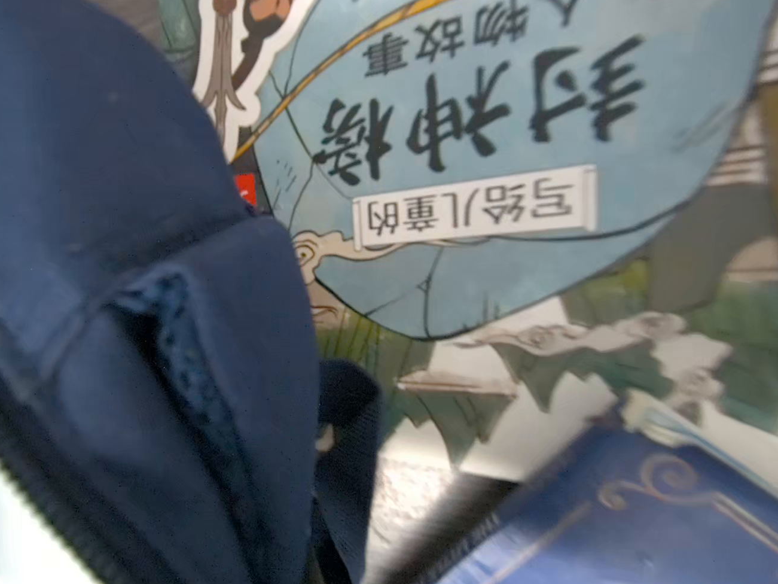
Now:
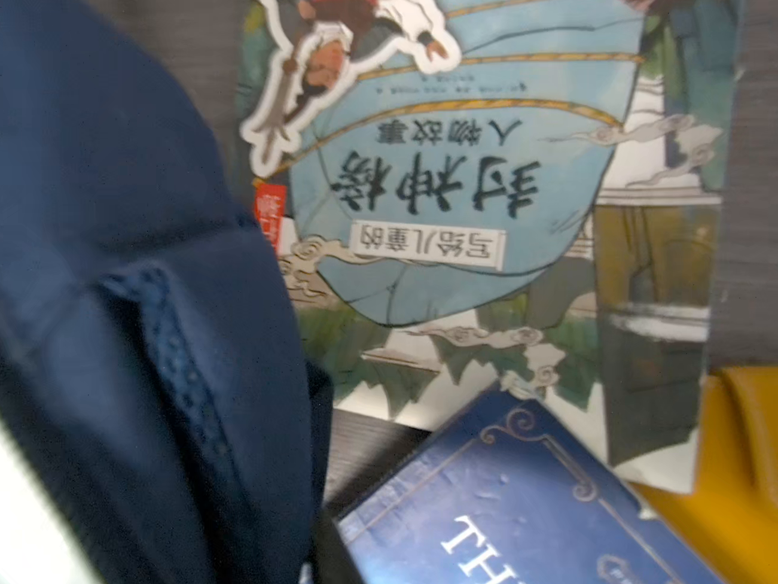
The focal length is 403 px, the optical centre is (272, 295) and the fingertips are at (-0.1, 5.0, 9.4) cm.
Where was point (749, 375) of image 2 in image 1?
out of view
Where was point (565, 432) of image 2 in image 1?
[749, 484]
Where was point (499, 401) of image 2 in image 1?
[625, 445]
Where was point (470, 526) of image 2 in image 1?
out of view
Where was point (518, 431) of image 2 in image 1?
[666, 490]
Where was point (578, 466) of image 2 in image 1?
out of view
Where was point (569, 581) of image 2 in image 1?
out of view
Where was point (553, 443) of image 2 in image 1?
[732, 505]
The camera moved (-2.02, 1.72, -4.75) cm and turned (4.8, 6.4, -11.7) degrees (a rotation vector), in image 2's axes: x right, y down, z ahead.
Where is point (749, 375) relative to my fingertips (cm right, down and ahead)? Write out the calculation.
In image 1: out of view, so can't triangulate
Depth ≈ 12.3 cm
Right of the camera = (x − centre x) × depth ÷ focal length = (749 − 272) × 12.3 ÷ 403 = 14.6 cm
Down from the camera = (y − centre y) × depth ÷ focal length = (375 − 295) × 12.3 ÷ 403 = 2.4 cm
Offset = (right, down, depth) − fingertips = (14.6, 2.4, 12.3) − (-0.1, 5.0, 9.4) = (14.7, -2.6, 2.9) cm
If I closed now, would that point be between the fingertips? no
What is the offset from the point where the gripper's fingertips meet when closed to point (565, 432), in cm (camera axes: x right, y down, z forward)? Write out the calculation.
In image 1: (749, 484)
Lens distortion: small
With the camera's turn undone = (749, 484) rotated by (-4.8, -6.4, 11.7) degrees = (627, 587)
Disparity in y = 587 − 432 = 155 px
Pixels from centre = 587 − 295 = 292 px
Depth = (focal length × move down − pixels from centre × move ahead) ÷ disparity = (403 × 1.72 − 292 × (-4.75)) ÷ 155 = (693.16 − (-1387)) ÷ 155 = 2080.16 ÷ 155 = 13.4 cm
Right of the camera ≈ 9.8 cm
Down from the camera ≈ 4.3 cm
Offset = (right, down, depth) − fingertips = (9.8, 4.3, 13.4) − (-0.1, 5.0, 9.4) = (9.9, -0.7, 4.0) cm
If I closed now, would that point be between the fingertips? no
